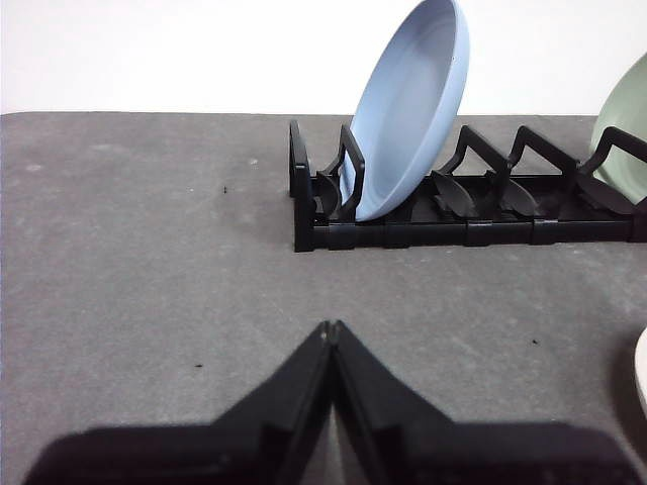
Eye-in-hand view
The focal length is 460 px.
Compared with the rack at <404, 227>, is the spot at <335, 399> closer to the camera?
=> Yes.
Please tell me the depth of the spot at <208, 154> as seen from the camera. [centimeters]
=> Approx. 55.8 centimeters.
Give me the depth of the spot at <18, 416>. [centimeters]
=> Approx. 24.2 centimeters.
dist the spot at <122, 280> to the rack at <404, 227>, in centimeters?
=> Approx. 22.9 centimeters.
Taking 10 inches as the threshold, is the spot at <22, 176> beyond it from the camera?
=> Yes.
